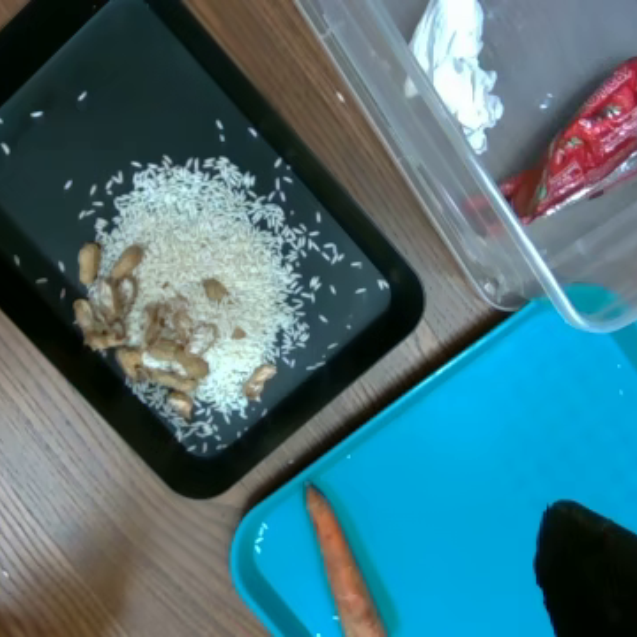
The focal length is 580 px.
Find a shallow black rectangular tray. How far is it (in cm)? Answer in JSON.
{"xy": [9, 248], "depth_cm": 35.4}
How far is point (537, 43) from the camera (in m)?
0.336
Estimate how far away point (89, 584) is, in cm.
38.4
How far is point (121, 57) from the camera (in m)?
0.340
